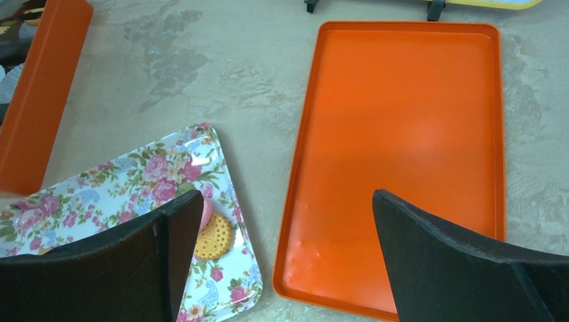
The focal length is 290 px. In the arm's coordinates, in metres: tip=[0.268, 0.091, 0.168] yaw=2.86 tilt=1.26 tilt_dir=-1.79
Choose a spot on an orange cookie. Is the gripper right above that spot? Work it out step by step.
Orange cookie: pixel (216, 235)
Where the gripper would land: (319, 234)
Error right in the picture ≈ -0.104 m
Error up in the picture ≈ -0.001 m
Picture right, in the arm's axes = (cos(yaw), sin(yaw)) = (cos(2.86), sin(2.86)) = (-0.961, 0.278)
Picture up, in the arm's axes = (-sin(yaw), cos(yaw)) = (-0.278, -0.961)
Move = error right × picture right + error up × picture up = -0.104 × (-0.961, 0.278) + (-0.001) × (-0.278, -0.961) = (0.100, -0.028) m
New position = tip + move = (0.268, 0.091) + (0.100, -0.028) = (0.368, 0.063) m
Distance to move = √(0.100² + (-0.028)²) = 0.104 m
Lined up (within 0.02 m)? 0.104 ≥ 0.02, so no
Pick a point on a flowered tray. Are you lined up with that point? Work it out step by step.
Flowered tray: pixel (103, 197)
Where the gripper would land: (319, 234)
Error right in the picture ≈ -0.258 m
Error up in the picture ≈ 0.047 m
Picture right, in the arm's axes = (cos(yaw), sin(yaw)) = (cos(2.86), sin(2.86)) = (-0.961, 0.278)
Picture up, in the arm's axes = (-sin(yaw), cos(yaw)) = (-0.278, -0.961)
Move = error right × picture right + error up × picture up = -0.258 × (-0.961, 0.278) + 0.047 × (-0.278, -0.961) = (0.235, -0.117) m
New position = tip + move = (0.268, 0.091) + (0.235, -0.117) = (0.503, -0.026) m
Distance to move = √(0.235² + (-0.117)²) = 0.263 m
Lined up (within 0.02 m)? 0.263 ≥ 0.02, so no
